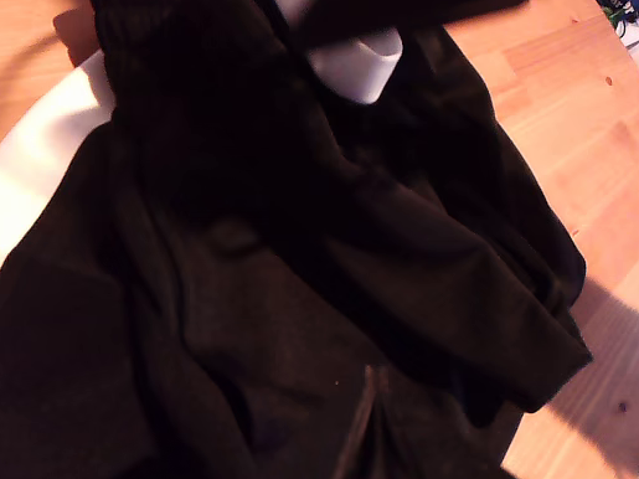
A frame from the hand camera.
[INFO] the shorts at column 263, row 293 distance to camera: 23 centimetres
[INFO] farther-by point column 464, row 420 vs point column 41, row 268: 6 centimetres
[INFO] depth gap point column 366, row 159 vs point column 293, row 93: 5 centimetres
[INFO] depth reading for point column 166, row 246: 22 centimetres
